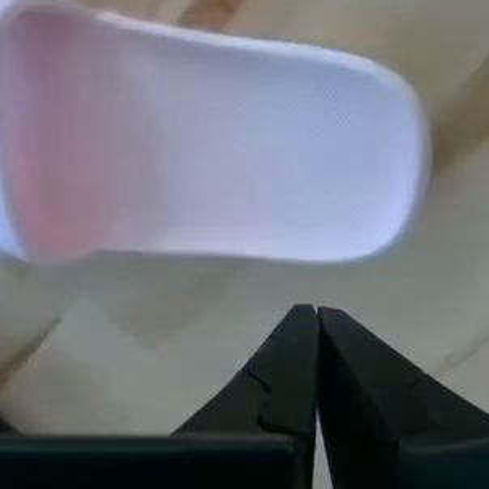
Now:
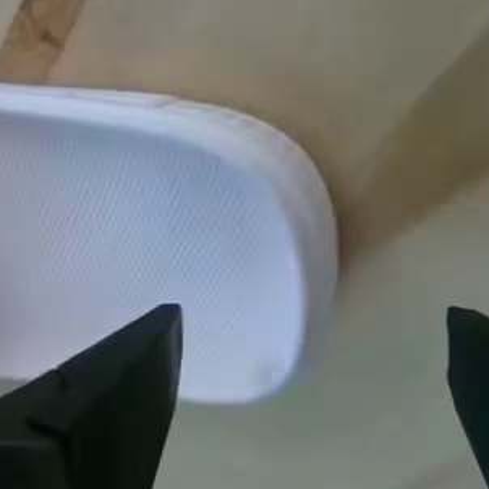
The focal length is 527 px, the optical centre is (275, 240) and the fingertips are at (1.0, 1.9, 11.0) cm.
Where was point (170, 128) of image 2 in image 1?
[337, 59]
